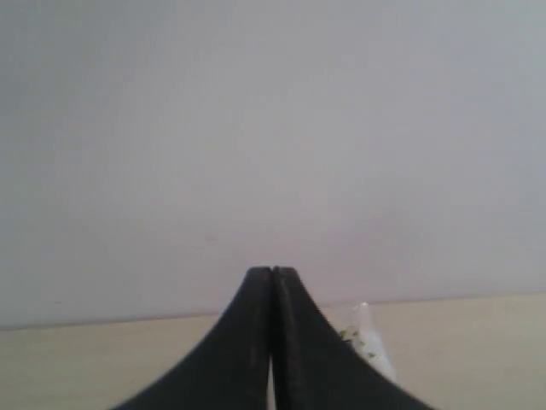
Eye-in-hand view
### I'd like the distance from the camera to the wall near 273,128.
18.4 in

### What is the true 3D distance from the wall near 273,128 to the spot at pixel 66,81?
8.2 in

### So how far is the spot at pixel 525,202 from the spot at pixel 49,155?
25.4 in

